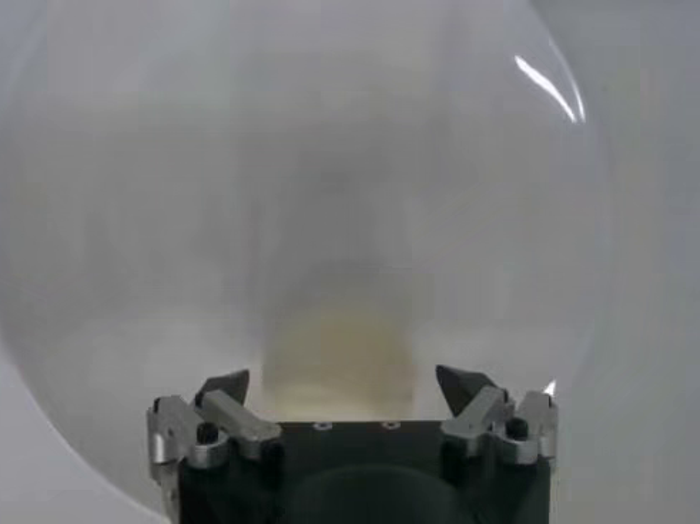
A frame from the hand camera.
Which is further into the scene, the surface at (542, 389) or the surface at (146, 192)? The surface at (542, 389)
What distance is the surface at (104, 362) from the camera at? 22.3 cm
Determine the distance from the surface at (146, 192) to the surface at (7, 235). 6.2 cm
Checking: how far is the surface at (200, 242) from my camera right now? 23.6 cm
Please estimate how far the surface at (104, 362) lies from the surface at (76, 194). 8.2 cm
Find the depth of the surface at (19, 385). 21.7 cm
